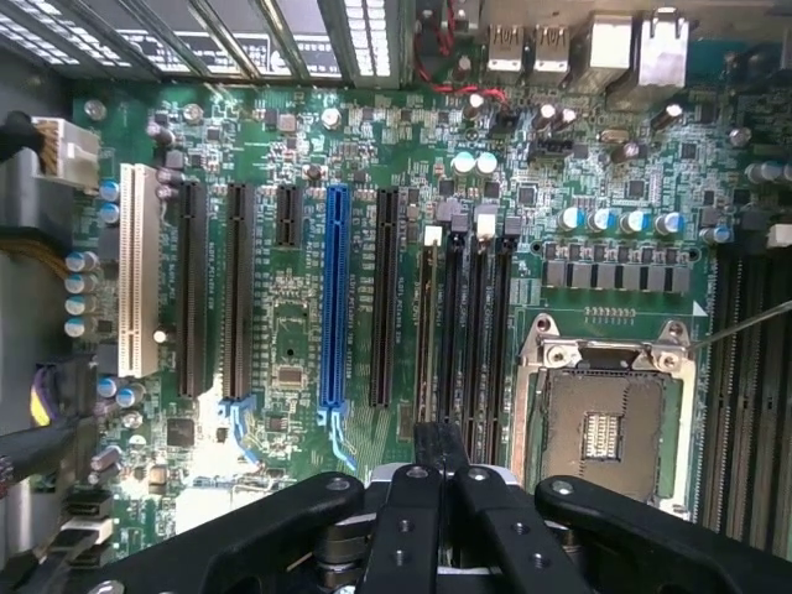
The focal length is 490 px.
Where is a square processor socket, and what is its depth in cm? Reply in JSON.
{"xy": [603, 413], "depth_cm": 20.6}
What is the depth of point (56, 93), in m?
0.196
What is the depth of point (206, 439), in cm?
21.0
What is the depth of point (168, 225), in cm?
20.3
